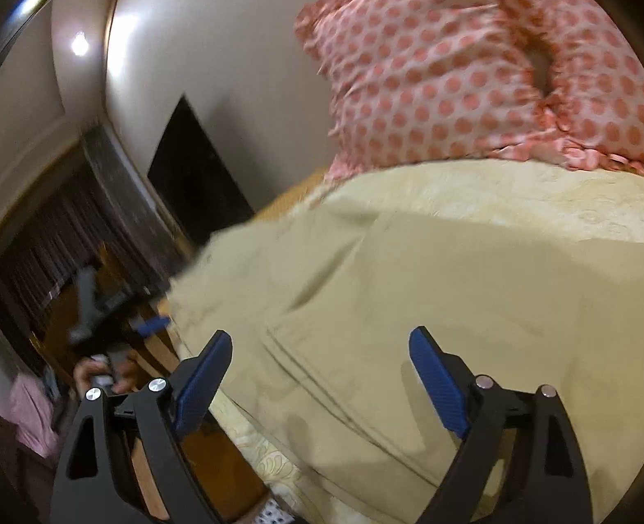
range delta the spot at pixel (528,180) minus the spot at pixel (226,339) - 113 mm
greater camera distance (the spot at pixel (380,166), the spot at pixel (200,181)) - The spot at pixel (200,181)
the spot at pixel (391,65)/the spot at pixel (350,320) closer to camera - The spot at pixel (350,320)
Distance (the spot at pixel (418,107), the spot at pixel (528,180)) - 214 mm
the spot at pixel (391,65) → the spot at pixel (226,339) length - 464 mm
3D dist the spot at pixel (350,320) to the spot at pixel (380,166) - 367 mm
